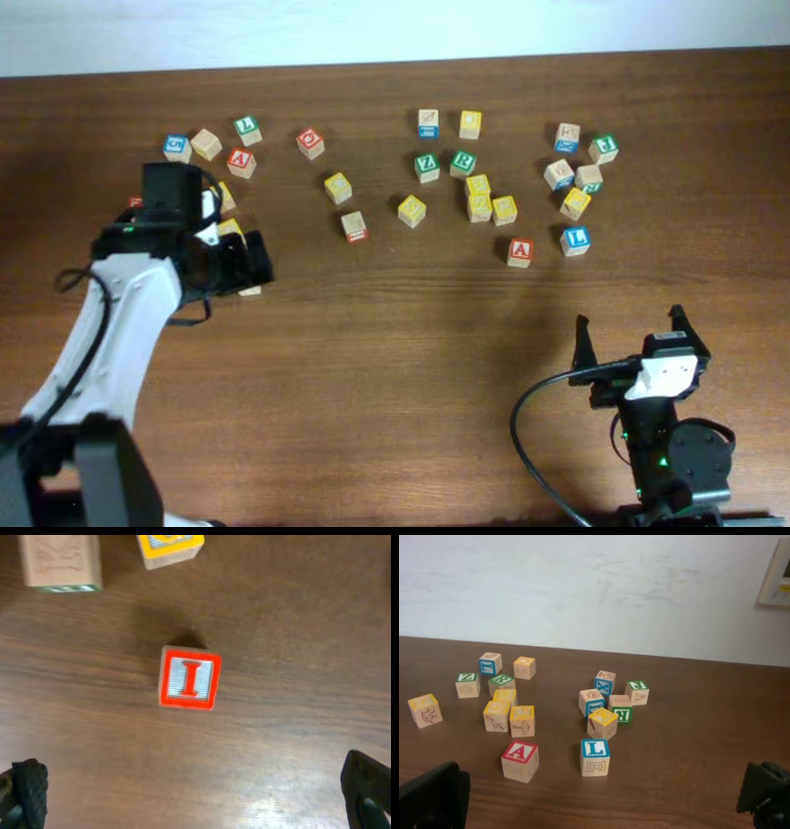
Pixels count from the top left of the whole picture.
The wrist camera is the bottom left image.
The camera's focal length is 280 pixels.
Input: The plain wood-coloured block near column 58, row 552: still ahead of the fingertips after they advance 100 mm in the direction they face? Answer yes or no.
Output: No
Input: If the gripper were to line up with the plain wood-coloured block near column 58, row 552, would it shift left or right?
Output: My answer: left.
